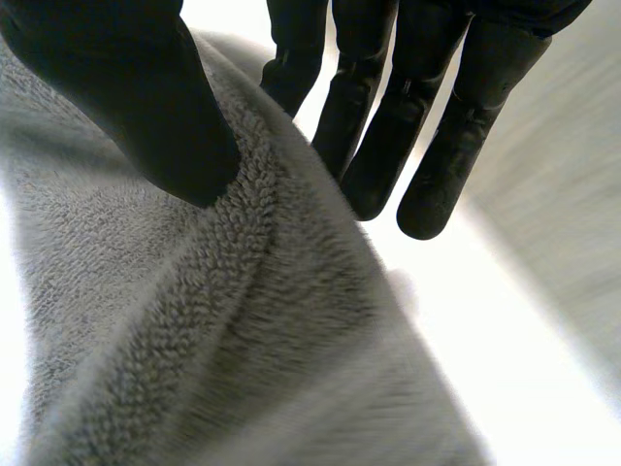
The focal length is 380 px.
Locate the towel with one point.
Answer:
[195, 321]

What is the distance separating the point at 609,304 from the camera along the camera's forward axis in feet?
1.495

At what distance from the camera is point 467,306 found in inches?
15.76

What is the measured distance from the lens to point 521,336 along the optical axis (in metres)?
0.424

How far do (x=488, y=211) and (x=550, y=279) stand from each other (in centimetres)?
12.3

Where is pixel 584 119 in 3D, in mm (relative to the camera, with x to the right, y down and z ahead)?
(346, -137, 471)

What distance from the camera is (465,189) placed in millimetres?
587

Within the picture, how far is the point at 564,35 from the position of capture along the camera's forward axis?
0.486 metres

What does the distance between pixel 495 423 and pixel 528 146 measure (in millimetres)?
370

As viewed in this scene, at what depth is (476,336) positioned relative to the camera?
0.379m

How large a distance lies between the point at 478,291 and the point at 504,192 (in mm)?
189

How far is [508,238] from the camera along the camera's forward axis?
21.29 inches

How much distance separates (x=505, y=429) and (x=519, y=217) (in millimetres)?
304

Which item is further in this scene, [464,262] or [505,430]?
[464,262]

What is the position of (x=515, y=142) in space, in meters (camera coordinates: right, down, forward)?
(0.292, -0.123, 0.532)

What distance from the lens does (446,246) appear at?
1.494 ft
